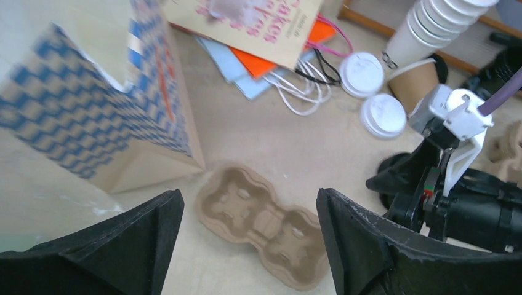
<question>After turning the image a quarter turn clockwise, would the white sip lid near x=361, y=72 sit below or above the black cup?
(A) above
(B) below</question>
<answer>A</answer>
<question>After rotating the image 180 degrees, does the white sip lid appear to the left of the black cup?
(A) yes
(B) no</question>
<answer>B</answer>
